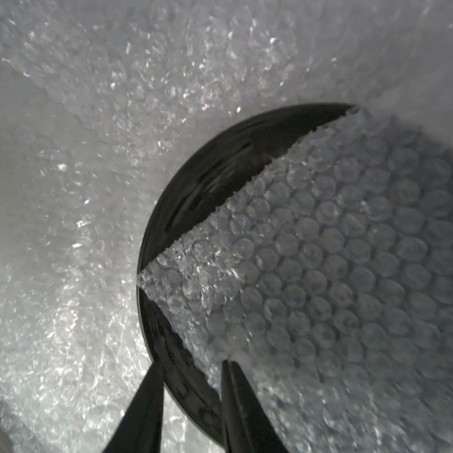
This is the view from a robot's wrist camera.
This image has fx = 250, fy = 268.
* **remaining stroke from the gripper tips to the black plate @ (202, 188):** 0.05 meters
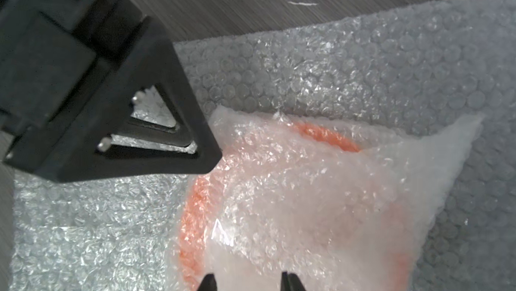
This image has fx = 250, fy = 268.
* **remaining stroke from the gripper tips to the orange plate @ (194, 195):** 0.08 meters
